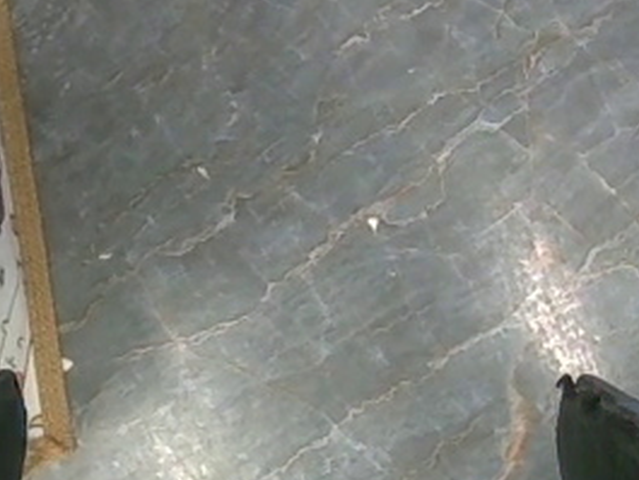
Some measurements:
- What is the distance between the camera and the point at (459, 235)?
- Roughly 41.2 centimetres.
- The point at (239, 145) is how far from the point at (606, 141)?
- Estimated: 15.7 centimetres.
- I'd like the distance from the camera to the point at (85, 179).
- The depth is 43.0 centimetres.
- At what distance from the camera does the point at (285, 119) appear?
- The point at (285, 119) sits about 41.8 centimetres away.
